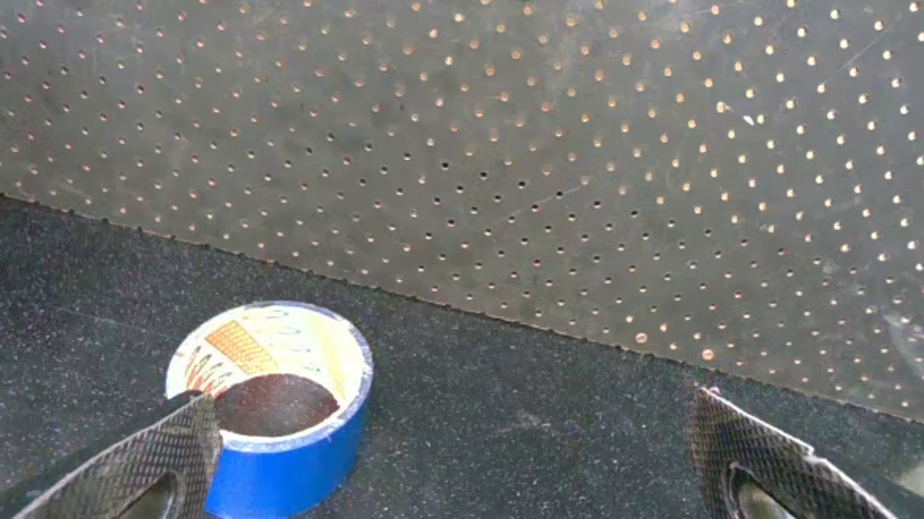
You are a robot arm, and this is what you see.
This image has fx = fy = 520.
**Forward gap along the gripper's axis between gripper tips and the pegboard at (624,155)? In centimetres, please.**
24.4 centimetres

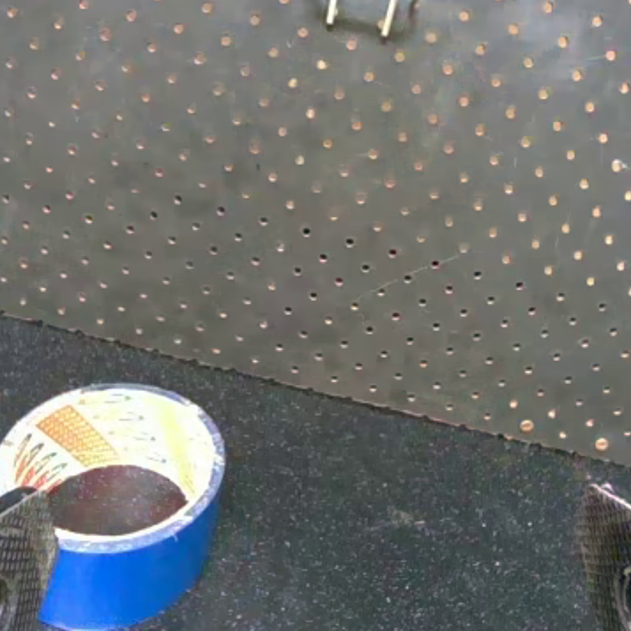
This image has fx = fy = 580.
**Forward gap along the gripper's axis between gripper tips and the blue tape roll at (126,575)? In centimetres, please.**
6.4 centimetres

